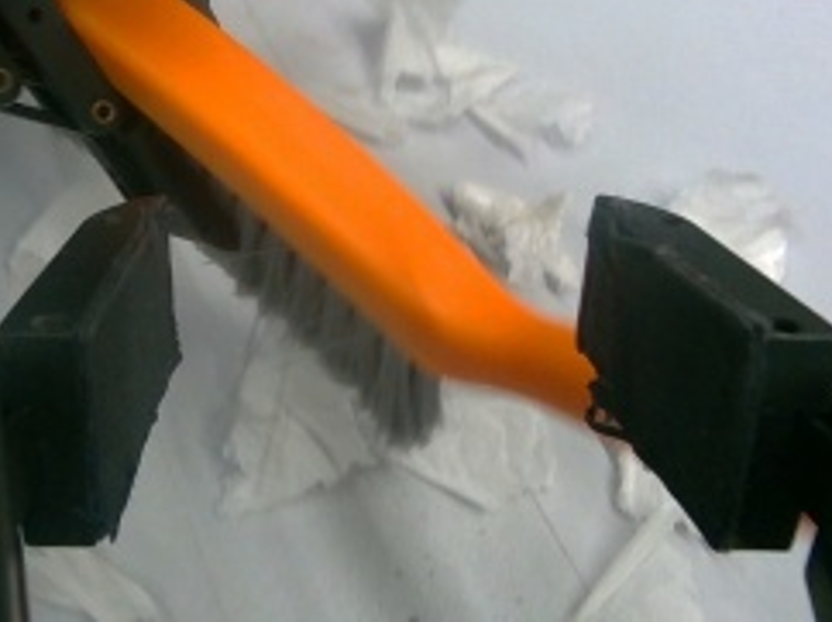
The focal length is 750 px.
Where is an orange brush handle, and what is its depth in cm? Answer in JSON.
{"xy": [238, 118], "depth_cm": 13.6}
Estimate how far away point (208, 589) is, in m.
0.192
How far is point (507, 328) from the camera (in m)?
0.121
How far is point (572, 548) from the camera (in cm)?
20.5
